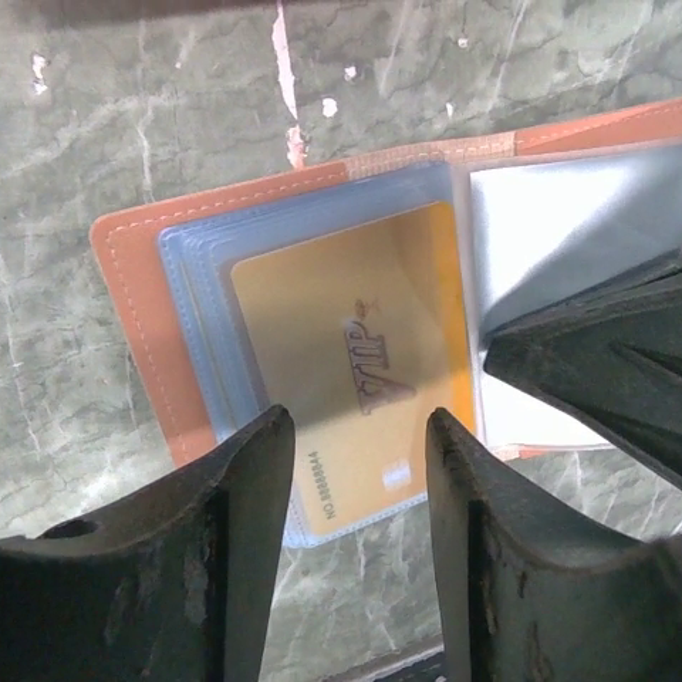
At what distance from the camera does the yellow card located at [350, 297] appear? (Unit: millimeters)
150 mm.
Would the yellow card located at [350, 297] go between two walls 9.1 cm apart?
yes
